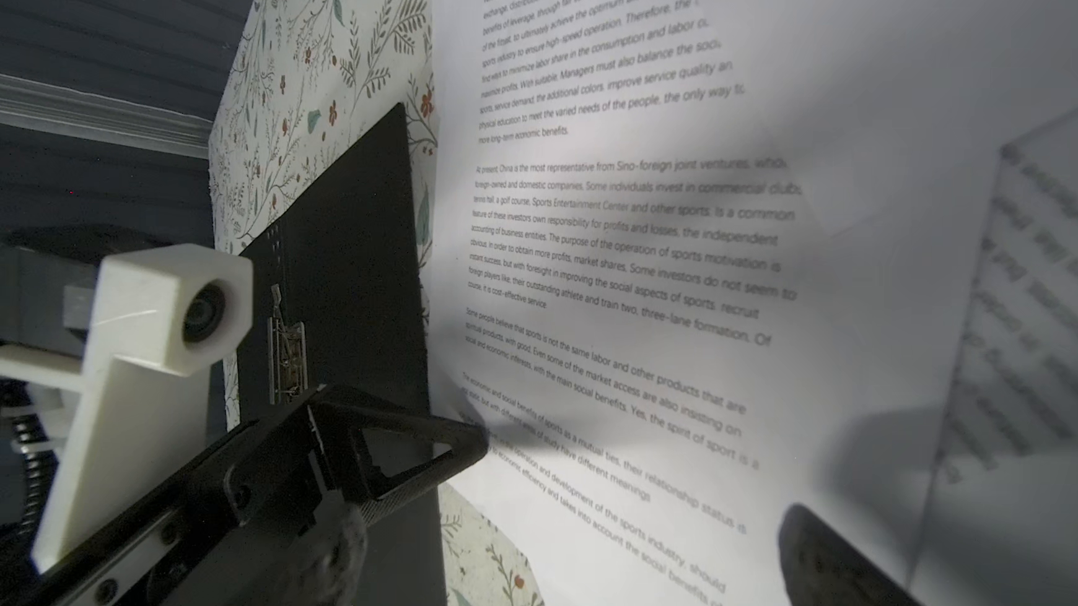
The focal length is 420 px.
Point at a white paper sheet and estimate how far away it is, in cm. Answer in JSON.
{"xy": [828, 441], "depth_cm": 10.4}
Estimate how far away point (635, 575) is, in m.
0.143
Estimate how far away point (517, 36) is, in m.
0.178
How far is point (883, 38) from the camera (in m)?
0.095
